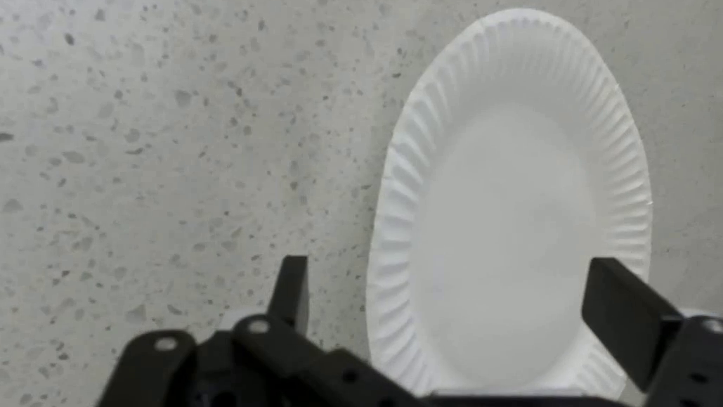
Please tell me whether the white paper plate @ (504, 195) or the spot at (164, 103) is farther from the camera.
white paper plate @ (504, 195)
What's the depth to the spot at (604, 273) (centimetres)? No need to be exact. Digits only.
15
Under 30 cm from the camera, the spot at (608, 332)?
yes
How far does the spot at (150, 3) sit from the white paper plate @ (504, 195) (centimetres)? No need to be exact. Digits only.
17
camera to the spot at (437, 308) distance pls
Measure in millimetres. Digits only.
221
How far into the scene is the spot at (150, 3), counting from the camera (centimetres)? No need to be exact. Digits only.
15
